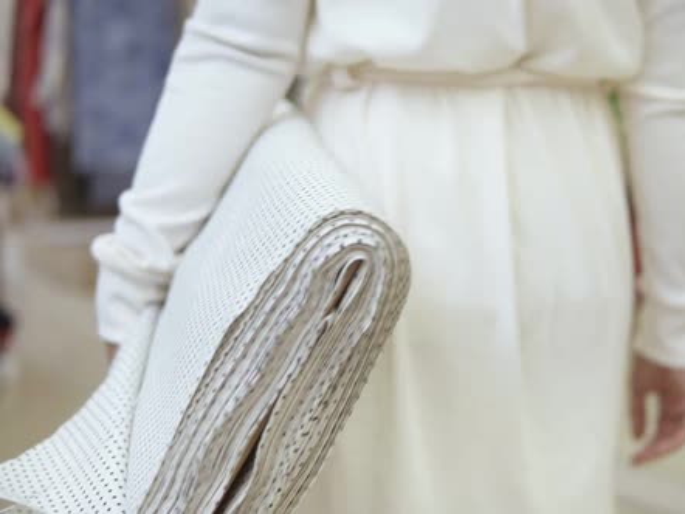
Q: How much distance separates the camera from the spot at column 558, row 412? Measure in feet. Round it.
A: 5ft.
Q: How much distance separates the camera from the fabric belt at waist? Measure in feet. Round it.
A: 5ft.
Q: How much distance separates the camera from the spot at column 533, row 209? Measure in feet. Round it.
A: 5ft.
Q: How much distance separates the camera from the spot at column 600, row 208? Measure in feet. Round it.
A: 5ft.
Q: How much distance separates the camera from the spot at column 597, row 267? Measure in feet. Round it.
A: 5ft.
